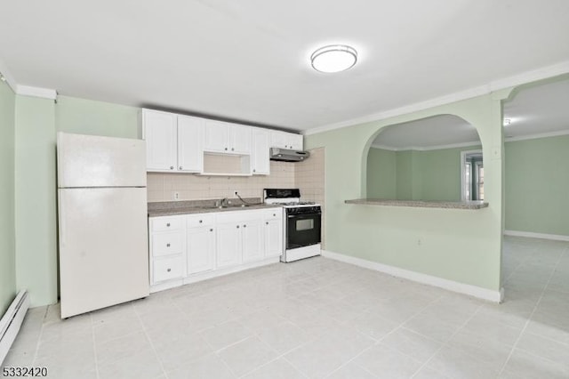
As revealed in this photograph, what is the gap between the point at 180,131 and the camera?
366 centimetres

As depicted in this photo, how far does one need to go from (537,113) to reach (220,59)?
4904 millimetres

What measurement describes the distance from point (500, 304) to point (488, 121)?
6.45ft

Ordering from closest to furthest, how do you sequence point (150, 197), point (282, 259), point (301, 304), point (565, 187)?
point (301, 304) < point (150, 197) < point (282, 259) < point (565, 187)

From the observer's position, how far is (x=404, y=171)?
7.91m

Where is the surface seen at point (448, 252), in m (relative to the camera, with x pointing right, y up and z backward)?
(2.03, -0.77, -3.36)

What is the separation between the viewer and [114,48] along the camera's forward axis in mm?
2094

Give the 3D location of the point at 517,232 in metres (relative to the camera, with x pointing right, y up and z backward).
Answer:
(5.50, -1.02, -6.41)

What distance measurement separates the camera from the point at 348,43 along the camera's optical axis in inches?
80.0

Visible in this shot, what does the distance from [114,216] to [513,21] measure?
3.69 metres

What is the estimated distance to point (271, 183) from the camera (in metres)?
5.08

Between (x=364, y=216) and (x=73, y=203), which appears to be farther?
(x=364, y=216)

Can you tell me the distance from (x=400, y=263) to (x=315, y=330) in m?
2.00

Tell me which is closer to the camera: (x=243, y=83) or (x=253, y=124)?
(x=243, y=83)

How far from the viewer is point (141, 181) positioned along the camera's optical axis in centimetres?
299

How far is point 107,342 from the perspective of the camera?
2215 mm

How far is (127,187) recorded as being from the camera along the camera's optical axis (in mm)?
2904

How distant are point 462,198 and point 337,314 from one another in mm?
6335

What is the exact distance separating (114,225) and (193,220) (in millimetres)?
918

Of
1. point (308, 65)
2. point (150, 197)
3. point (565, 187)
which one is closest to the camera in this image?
point (308, 65)

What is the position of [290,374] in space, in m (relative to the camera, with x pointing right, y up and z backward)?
(0.04, -1.25, -1.84)

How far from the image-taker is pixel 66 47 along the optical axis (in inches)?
81.8

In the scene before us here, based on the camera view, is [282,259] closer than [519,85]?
No
